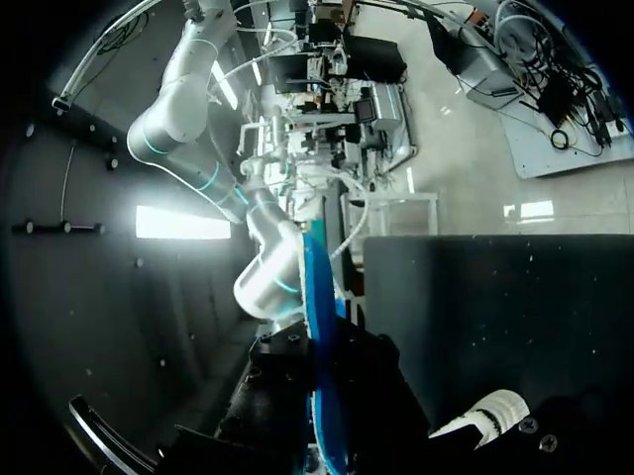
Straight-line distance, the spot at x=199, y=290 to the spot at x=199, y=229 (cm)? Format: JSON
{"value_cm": 152.0}
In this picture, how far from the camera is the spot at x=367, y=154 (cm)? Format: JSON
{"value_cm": 282.7}
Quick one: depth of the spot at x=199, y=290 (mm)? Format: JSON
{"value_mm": 3285}
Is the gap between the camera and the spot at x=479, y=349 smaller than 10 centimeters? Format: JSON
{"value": false}
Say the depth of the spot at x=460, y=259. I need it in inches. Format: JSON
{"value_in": 8.3}
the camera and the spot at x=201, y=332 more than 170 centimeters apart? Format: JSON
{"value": true}
